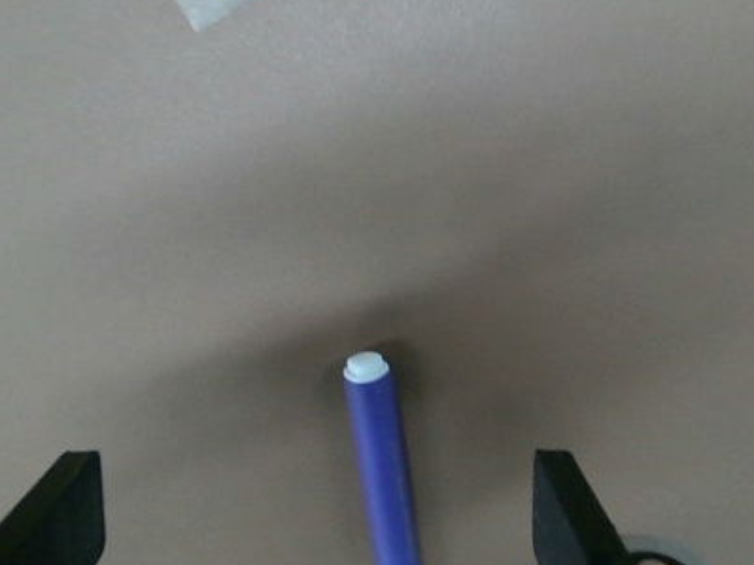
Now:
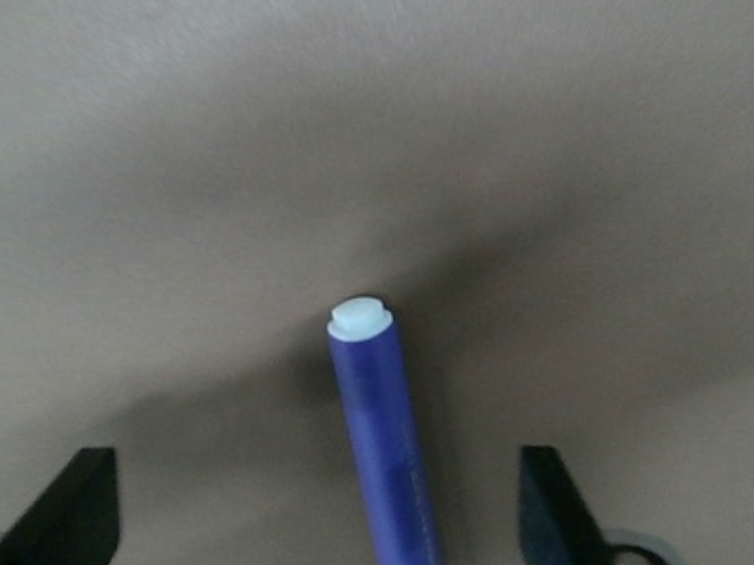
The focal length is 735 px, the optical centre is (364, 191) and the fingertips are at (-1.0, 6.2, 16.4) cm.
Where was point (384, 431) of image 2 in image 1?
[379, 445]
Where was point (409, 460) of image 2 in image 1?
[397, 468]
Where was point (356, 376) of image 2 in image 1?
[361, 407]
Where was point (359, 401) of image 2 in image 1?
[363, 423]
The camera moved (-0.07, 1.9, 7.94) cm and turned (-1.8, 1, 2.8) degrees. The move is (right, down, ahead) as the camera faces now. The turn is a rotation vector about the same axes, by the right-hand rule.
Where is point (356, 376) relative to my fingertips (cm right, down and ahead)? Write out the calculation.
Match in image 1: (361, 407)
Lens distortion: small
Without the rotation = (361, 407) rotated by (1.8, -1, -2.8) degrees = (358, 382)
Parallax in y = 382 − 376 = 6 px, too small to triangulate
Estimated depth ≈ 16.3 cm
Right of the camera = (x − centre x) × depth / focal length = (356 − 364) × 16.3 / 735 = -0.2 cm
Down from the camera = (y − centre y) × depth / focal length = (376 − 191) × 16.3 / 735 = 4.1 cm
From the fingertips = (right, down, depth) − fingertips = (-0.2, 4.1, 16.3) − (-1.0, 6.2, 16.4) = (0.8, -2.1, -0.1) cm
Would closing now pinch that exact spot? no
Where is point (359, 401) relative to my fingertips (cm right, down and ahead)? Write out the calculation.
Match in image 1: (363, 423)
Lens distortion: small
Without the rotation = (363, 423) rotated by (1.8, -1, -2.8) degrees = (361, 398)
Parallax in y = 398 − 401 = -3 px, too small to triangulate
Estimated depth ≈ 16.5 cm
Right of the camera = (x − centre x) × depth / focal length = (359 − 364) × 16.5 / 735 = -0.1 cm
Down from the camera = (y − centre y) × depth / focal length = (401 − 191) × 16.5 / 735 = 4.7 cm
From the fingertips = (right, down, depth) − fingertips = (-0.1, 4.7, 16.5) − (-1.0, 6.2, 16.4) = (0.9, -1.5, 0.1) cm
Would closing now pinch that exact spot? maybe
